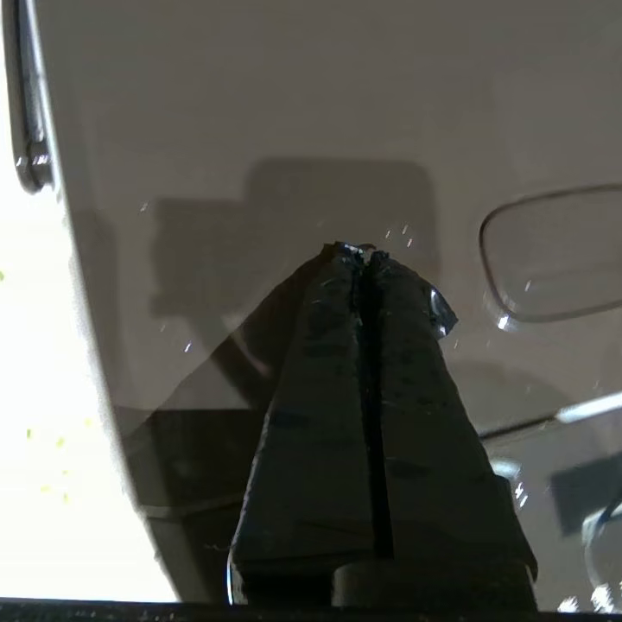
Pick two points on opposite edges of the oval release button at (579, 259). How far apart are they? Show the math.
Actual size ≈ 3.9 cm
Opposite edges: (564, 189), (592, 313)
Size in the image = √((592 - 564)² + (313 - 189)²) = 127 px
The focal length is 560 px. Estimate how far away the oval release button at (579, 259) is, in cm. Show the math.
Depth = focal length · actual size / size in the image = 560 · 3.9 / 127 = 17.2 cm
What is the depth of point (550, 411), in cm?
15.9
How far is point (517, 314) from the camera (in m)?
0.163
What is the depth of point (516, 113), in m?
0.176
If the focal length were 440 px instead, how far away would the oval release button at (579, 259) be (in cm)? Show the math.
Depth = focal length · actual size / size in the image = 440 · 3.9 / 127 = 13.5 cm
